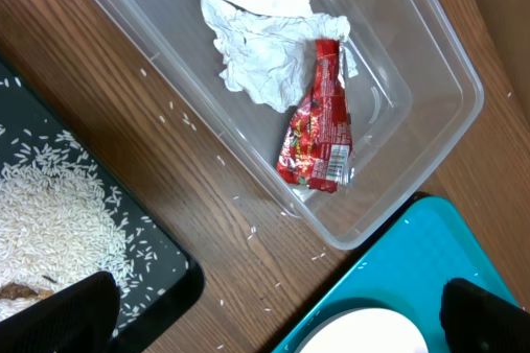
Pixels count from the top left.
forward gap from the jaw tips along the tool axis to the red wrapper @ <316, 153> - 219 millimeters
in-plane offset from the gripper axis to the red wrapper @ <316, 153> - Right: 33 millimeters, then down: 51 millimeters
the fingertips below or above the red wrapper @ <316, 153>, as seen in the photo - Below
